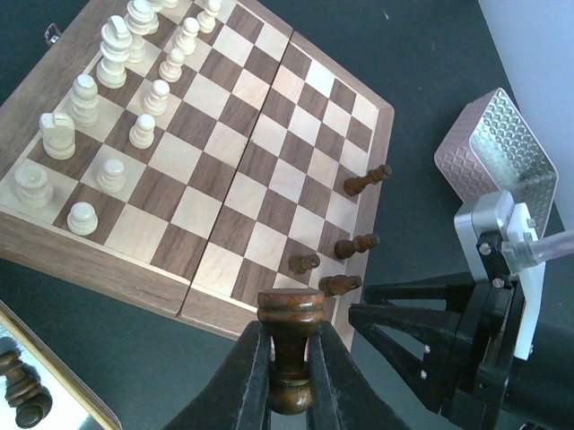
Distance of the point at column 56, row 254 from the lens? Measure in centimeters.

19.9 centimeters

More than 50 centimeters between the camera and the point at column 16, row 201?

no

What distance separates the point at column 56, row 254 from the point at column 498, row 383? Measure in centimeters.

24.4 centimeters

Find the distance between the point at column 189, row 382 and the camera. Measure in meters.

0.242 meters

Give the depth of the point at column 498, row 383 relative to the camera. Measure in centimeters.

16.9 centimeters

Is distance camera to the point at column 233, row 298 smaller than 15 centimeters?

no

